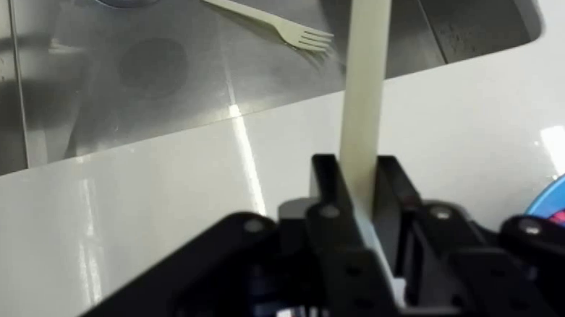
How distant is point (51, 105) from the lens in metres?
0.522

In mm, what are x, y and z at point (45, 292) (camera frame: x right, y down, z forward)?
(-138, 78, 304)

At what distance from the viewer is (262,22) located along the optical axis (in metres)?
0.544

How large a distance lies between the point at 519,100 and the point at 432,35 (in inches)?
8.60

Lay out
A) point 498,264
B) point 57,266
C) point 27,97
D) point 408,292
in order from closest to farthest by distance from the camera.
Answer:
point 498,264, point 408,292, point 57,266, point 27,97

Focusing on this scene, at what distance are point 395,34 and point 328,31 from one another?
0.067 metres

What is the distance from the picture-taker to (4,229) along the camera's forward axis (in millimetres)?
313

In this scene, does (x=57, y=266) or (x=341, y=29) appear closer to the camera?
(x=57, y=266)

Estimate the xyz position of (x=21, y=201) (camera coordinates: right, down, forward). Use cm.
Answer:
(-16.0, 2.6, 31.8)

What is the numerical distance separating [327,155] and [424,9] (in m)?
0.426

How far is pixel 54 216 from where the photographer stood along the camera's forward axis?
0.316 m

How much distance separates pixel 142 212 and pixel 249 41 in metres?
0.278

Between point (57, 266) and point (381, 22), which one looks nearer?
point (381, 22)

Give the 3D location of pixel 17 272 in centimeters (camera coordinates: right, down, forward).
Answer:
(-15.6, 6.7, 30.7)

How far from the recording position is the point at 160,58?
540 millimetres

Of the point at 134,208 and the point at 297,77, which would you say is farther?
the point at 297,77

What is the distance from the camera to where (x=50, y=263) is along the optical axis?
0.308 meters

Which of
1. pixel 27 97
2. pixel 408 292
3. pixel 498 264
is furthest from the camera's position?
pixel 27 97

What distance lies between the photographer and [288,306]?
12.7 centimetres

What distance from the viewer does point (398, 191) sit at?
145 millimetres

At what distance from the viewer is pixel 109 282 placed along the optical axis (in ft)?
1.001

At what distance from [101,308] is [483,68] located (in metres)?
0.310

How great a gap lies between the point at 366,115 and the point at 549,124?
0.745 ft
